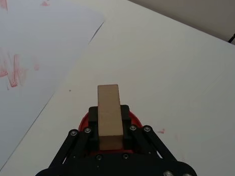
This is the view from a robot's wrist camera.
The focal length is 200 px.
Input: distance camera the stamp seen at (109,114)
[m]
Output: 0.151
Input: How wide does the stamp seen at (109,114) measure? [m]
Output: 0.017
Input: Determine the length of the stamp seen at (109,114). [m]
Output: 0.049
